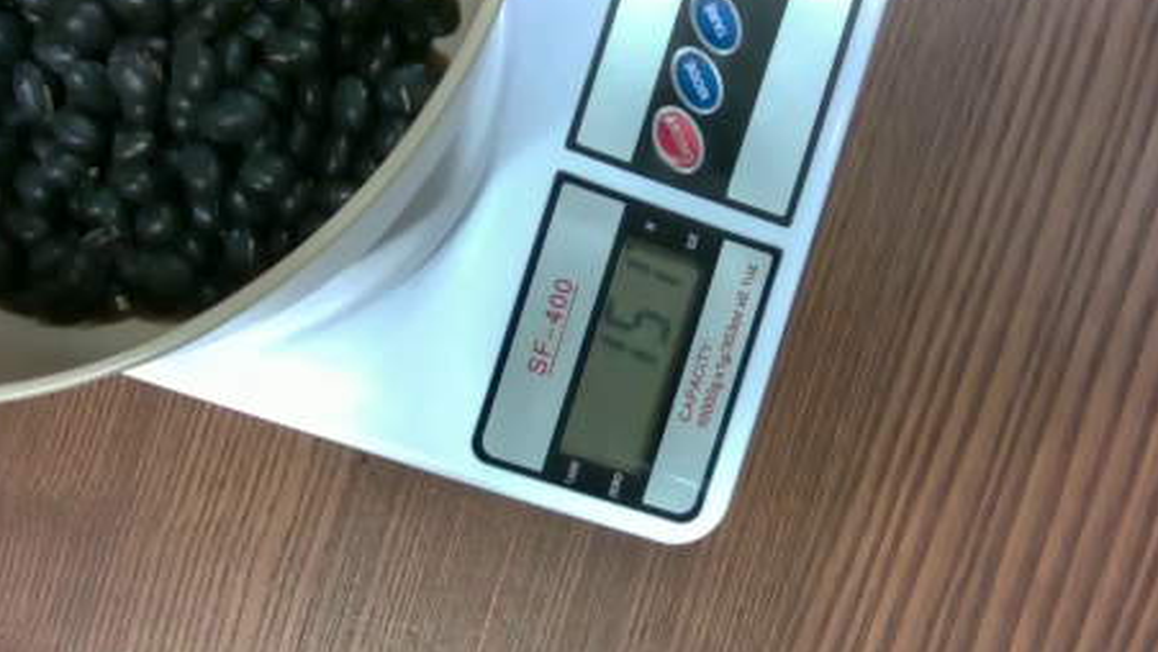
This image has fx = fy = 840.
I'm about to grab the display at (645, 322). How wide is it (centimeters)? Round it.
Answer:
2 cm or so.
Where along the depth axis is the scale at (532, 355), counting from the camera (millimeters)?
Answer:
Roughly 188 mm.
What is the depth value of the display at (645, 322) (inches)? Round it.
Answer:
8 in.
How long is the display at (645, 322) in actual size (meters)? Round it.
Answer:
I'd put the display at (645, 322) at 0.05 m.
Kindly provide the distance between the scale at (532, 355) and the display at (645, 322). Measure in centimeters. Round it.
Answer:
That's roughly 3 cm.
